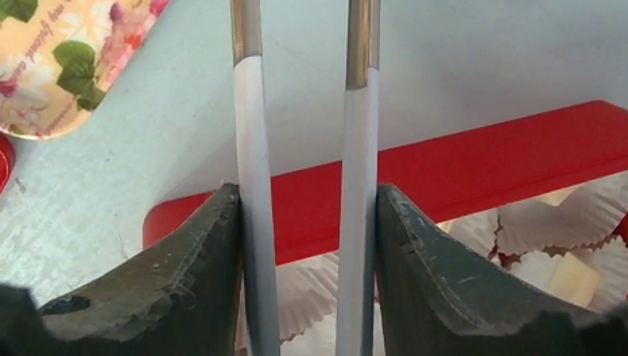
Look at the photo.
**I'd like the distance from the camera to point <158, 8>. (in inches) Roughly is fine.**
8 inches.

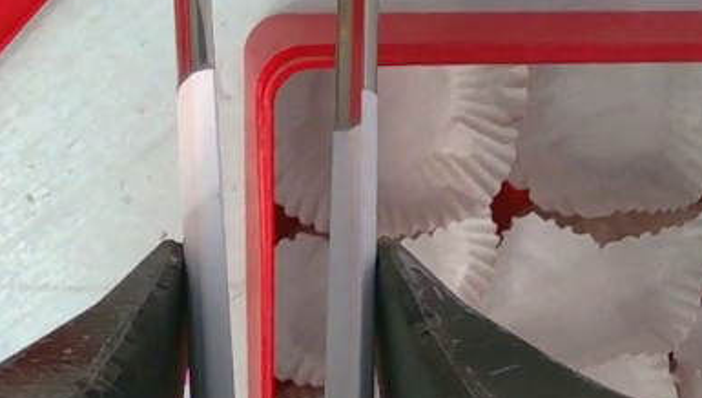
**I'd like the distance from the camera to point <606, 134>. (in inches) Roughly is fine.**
11 inches.

